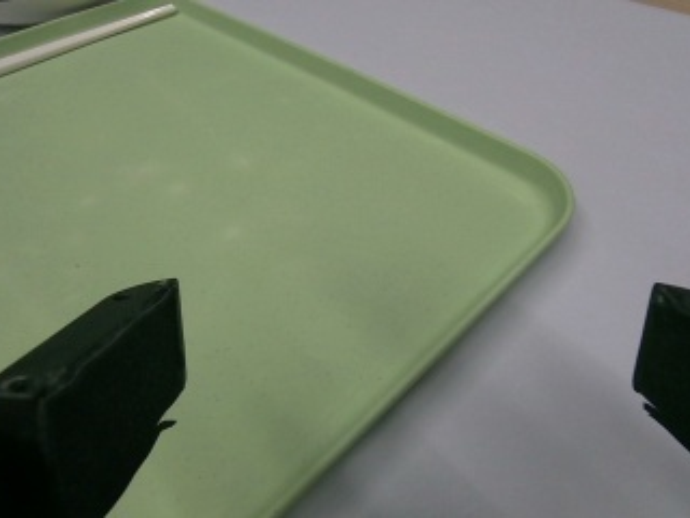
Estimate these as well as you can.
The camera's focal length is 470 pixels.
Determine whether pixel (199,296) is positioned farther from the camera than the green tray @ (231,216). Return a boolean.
False
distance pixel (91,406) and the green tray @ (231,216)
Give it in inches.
6.1 in.
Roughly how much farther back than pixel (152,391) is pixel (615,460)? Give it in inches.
2.3 in.
